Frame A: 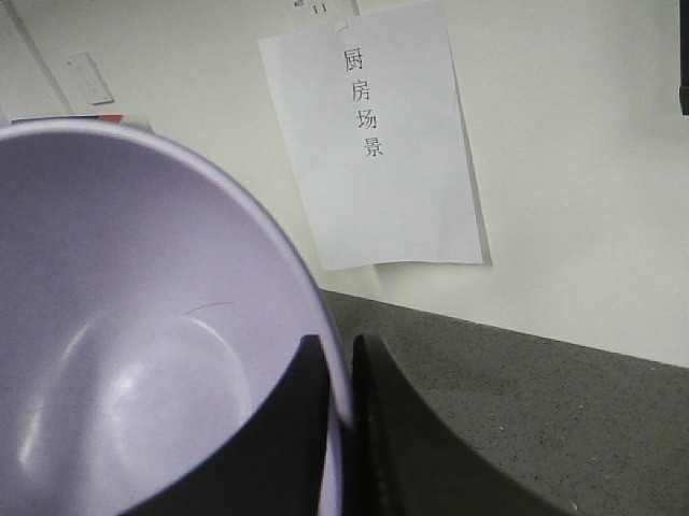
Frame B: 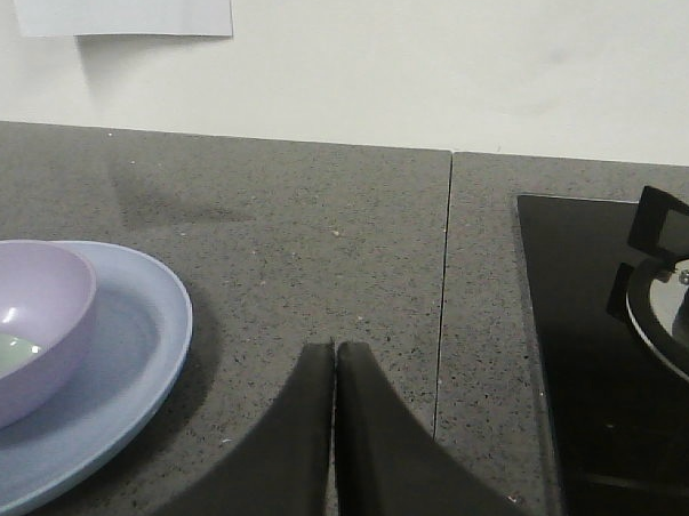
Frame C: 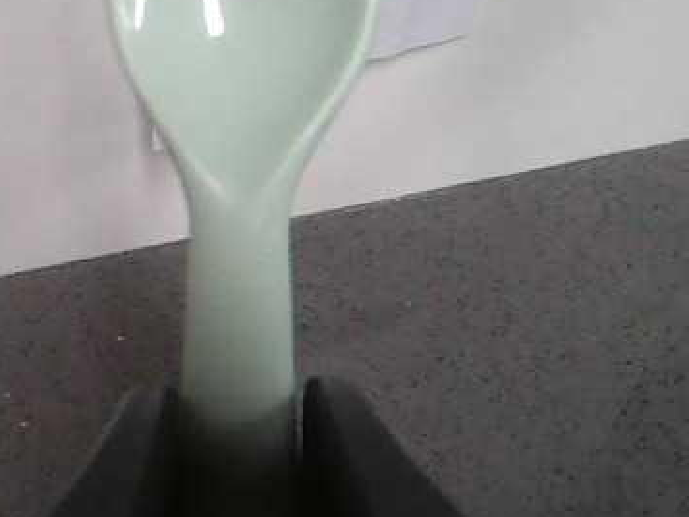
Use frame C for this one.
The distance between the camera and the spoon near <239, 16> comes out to 123 millimetres.
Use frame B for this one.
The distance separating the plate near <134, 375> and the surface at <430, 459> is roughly 276 millimetres.
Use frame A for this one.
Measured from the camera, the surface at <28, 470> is 156 millimetres away.
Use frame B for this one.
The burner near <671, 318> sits 353 millimetres from the camera.
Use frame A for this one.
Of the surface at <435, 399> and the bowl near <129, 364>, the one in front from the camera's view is the bowl near <129, 364>.
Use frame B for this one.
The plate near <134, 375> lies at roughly 318 millimetres from the camera.
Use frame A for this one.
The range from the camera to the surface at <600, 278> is 562 millimetres.
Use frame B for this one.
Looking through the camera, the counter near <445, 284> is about 409 millimetres away.
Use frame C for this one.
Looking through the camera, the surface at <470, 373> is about 506 millimetres away.
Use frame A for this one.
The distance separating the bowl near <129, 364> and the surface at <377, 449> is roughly 117 millimetres.
